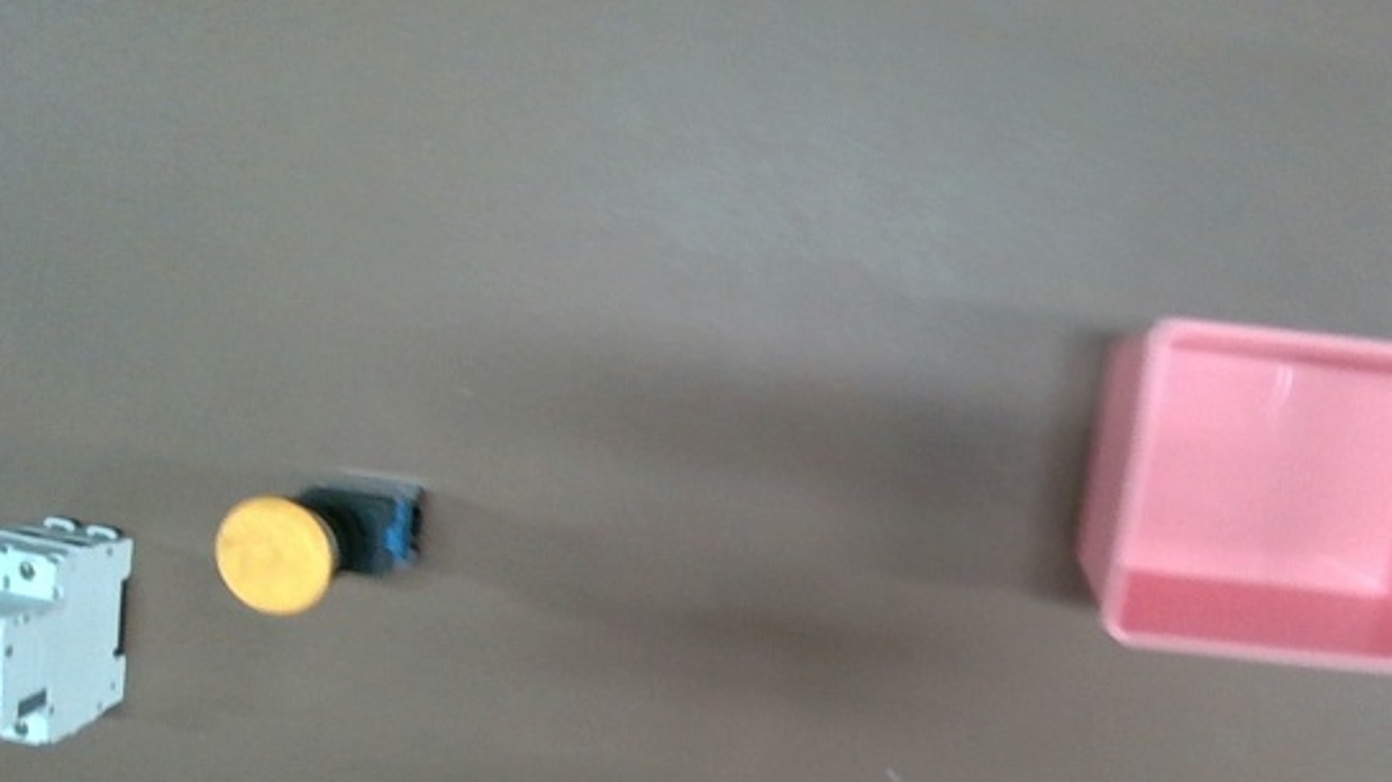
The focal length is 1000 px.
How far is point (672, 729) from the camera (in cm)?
42.3
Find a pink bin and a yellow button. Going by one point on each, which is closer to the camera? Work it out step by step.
Pink bin: at (1311, 498), depth: about 39.9 cm
Yellow button: at (275, 544), depth: about 32.6 cm
Comparison: 32.6 < 39.9
Closer: yellow button
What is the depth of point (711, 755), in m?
0.426
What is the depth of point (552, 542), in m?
0.406
